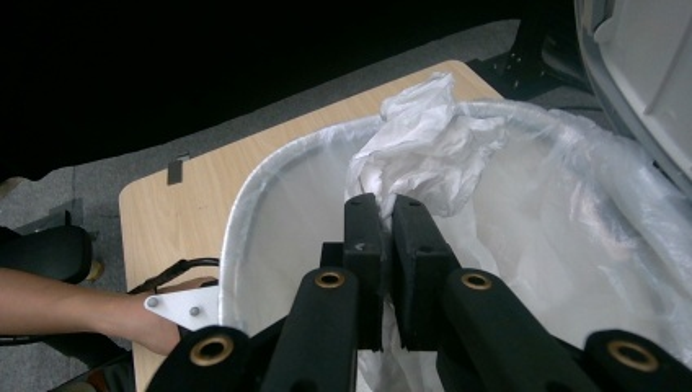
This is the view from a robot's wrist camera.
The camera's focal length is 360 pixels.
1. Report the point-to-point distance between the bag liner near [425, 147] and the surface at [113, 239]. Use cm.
Approx. 144.2 centimeters.
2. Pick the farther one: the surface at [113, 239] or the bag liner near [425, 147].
The surface at [113, 239].
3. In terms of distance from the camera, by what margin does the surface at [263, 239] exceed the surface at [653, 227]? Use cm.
Approx. 5.9 centimeters.
